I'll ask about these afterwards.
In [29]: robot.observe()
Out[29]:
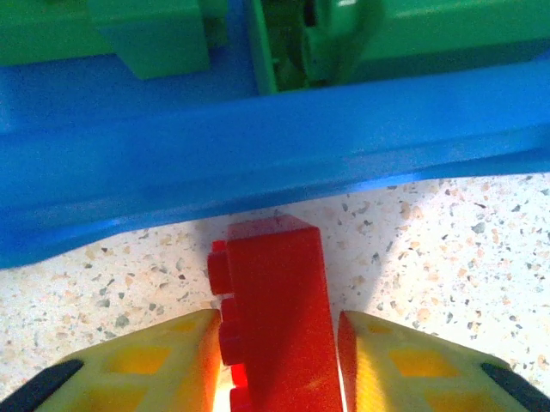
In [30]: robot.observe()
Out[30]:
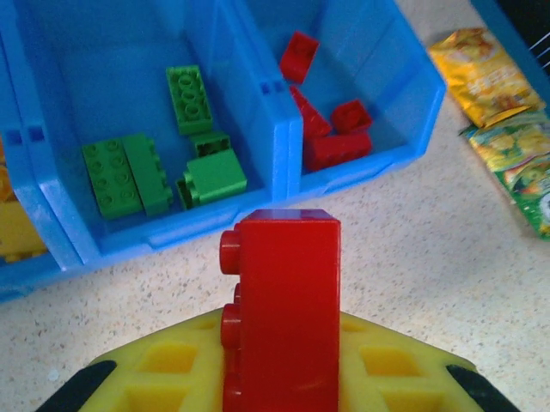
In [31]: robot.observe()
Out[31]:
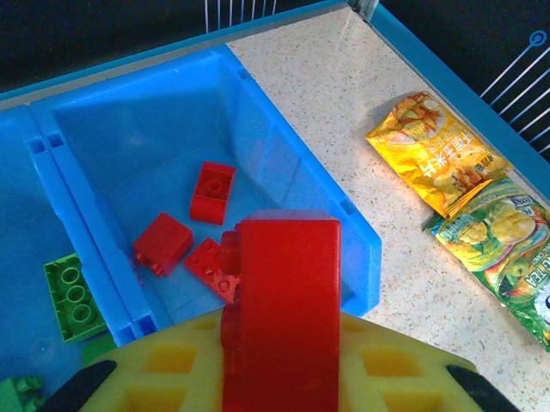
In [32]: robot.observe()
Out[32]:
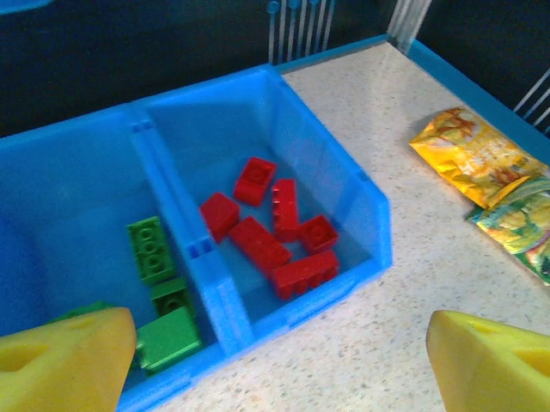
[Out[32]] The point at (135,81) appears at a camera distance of 45.8 centimetres.
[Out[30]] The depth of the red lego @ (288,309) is 6.6 centimetres.
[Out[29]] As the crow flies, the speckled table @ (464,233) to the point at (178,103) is 9.4 centimetres.
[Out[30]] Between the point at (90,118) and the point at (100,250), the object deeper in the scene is the point at (90,118).
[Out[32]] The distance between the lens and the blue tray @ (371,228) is 29.2 centimetres.
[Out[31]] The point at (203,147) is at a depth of 35.0 centimetres.
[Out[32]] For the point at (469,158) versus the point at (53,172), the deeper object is the point at (469,158).
